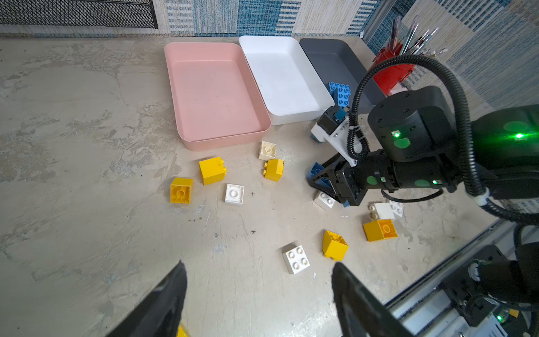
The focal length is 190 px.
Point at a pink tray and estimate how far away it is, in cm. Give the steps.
Position in the image: (221, 113)
Edges: (172, 98), (256, 85)
Size in pixels = sqrt((256 - 172)^2 + (98 - 85)^2) = 85 px
Physical size ≈ 19.1 cm
Depth = focal length * physical size / size in pixels = 190 * 19.1 / 85 = 42.7 cm
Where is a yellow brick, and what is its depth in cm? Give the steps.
Position in the image: (212, 166)
Edges: (201, 173), (225, 167)
Size in pixels = sqrt((225 - 201)^2 + (173 - 167)^2) = 25 px
Physical size ≈ 4.2 cm
Depth = focal length * physical size / size in pixels = 190 * 4.2 / 25 = 31.9 cm
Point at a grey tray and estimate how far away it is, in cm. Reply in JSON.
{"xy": [334, 60], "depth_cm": 63.7}
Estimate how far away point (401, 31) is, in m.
0.687
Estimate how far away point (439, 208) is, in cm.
44.9
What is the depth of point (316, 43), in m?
0.605
